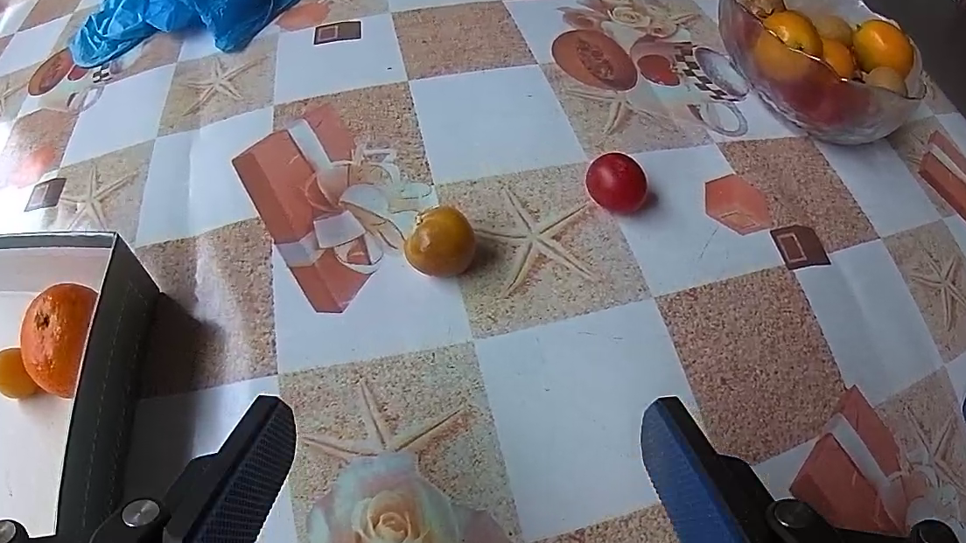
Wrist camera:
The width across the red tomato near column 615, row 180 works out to 2.3 centimeters.
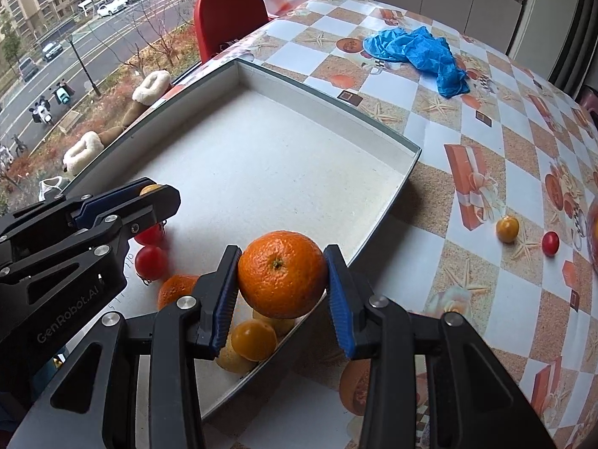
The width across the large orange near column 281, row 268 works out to 3.7 centimeters.
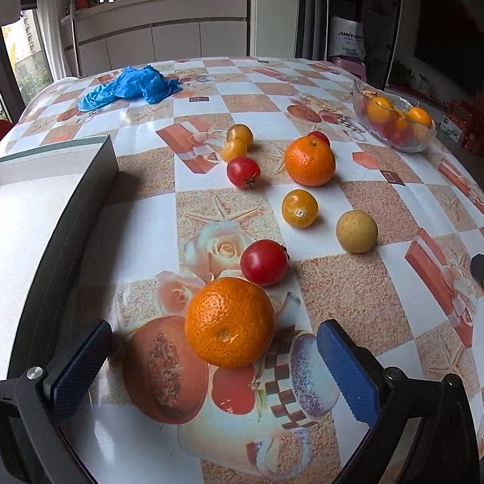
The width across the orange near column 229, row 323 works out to 3.6 centimeters.
